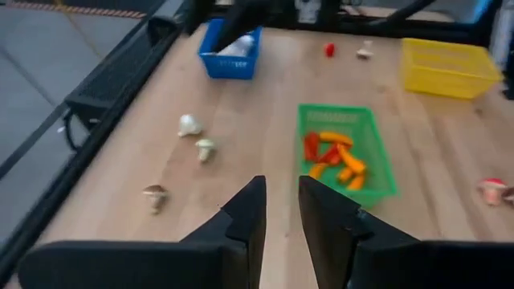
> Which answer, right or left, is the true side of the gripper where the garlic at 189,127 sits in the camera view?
left
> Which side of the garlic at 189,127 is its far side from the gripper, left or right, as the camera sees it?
left
